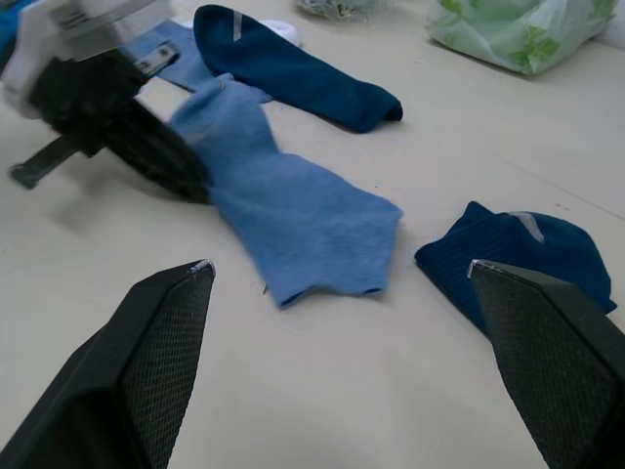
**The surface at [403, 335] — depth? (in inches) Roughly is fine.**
Around 8 inches

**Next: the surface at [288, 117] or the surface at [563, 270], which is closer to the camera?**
The surface at [563, 270]

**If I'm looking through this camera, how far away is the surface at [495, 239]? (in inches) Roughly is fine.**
Around 9 inches

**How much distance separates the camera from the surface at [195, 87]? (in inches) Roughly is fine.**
Around 13 inches

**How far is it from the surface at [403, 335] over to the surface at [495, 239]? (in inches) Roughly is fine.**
Around 3 inches

